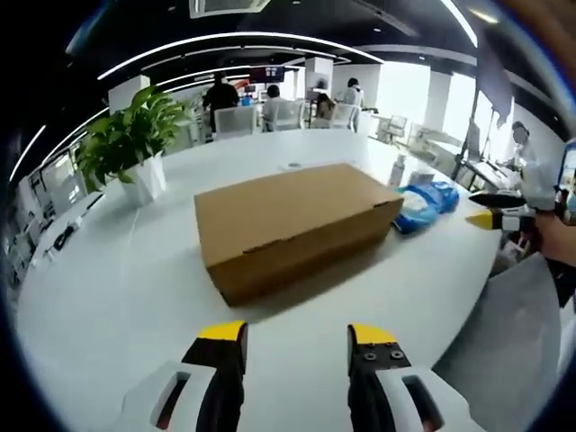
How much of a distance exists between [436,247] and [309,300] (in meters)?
0.294

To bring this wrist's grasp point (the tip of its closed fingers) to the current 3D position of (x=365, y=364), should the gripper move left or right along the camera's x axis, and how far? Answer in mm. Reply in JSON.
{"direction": "right", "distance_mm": 32}

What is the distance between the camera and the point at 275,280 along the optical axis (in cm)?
23.7

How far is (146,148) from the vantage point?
0.335 metres

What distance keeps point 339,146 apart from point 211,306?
829 mm

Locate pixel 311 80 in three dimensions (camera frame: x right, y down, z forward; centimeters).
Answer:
(28.1, -297.7, 276.7)

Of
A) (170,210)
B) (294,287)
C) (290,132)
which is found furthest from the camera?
(290,132)

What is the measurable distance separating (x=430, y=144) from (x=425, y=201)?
7.625 ft

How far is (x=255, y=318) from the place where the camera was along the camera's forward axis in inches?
8.67

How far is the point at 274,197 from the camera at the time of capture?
25.7 centimetres

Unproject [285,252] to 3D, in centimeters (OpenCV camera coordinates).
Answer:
(-1.3, 2.0, 21.0)

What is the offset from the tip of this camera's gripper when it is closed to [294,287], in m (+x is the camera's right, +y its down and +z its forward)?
(-0.001, 0.023, 0.132)

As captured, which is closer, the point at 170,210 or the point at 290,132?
the point at 170,210

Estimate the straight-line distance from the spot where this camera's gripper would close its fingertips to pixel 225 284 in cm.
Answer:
10.6

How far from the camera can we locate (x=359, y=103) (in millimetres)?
2785

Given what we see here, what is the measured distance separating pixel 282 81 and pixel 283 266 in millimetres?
3482

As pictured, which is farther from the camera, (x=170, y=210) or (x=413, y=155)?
(x=413, y=155)

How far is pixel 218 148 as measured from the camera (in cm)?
79.1

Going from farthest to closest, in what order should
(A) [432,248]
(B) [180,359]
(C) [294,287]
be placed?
1. (A) [432,248]
2. (C) [294,287]
3. (B) [180,359]

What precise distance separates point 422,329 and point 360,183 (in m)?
0.251

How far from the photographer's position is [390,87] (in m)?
3.465

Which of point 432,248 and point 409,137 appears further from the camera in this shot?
point 409,137

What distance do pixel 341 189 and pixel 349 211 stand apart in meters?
0.058

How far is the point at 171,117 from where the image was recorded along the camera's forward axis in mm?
399

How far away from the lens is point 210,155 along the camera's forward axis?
2.307 feet

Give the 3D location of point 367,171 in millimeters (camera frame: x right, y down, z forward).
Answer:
(236, -212, 582)

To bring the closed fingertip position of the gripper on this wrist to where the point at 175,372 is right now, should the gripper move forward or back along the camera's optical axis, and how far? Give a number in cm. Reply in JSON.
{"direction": "back", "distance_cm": 7.6}
